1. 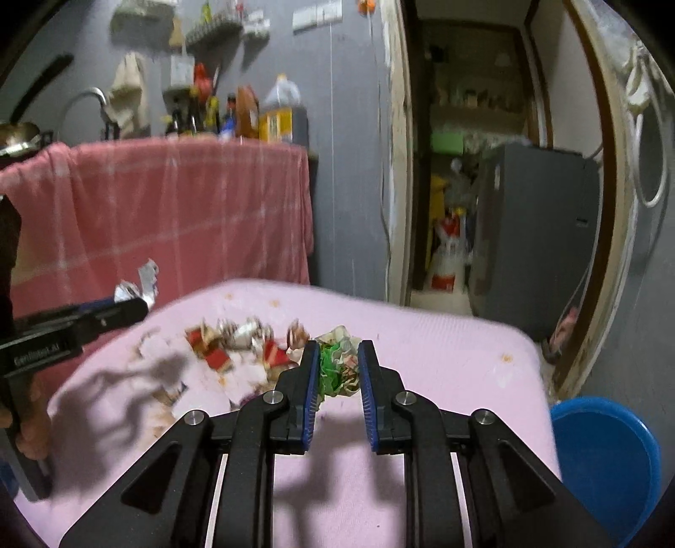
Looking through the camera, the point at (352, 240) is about 72 centimeters away.
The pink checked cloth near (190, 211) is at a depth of 34 centimeters.
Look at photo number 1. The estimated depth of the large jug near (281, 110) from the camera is 58 centimeters.
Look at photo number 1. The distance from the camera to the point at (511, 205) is 78 centimeters.
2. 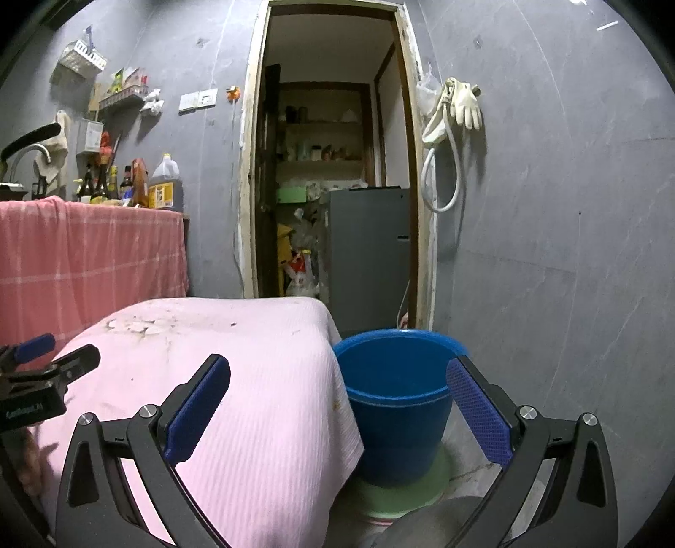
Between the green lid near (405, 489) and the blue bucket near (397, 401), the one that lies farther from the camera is the green lid.
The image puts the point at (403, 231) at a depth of 136 centimeters.
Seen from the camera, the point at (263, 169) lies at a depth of 162 centimeters.
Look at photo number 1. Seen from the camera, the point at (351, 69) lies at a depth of 54 centimeters.
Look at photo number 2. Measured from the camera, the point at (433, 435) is 37 centimeters away.
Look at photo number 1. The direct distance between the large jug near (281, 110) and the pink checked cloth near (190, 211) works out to 43 centimeters.
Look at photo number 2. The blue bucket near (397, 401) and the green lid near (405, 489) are 29 centimeters apart.
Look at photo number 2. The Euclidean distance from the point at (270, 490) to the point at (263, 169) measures 180 centimeters.
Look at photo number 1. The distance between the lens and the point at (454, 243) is 142 centimeters.
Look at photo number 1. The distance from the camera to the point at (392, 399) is 8 centimeters.
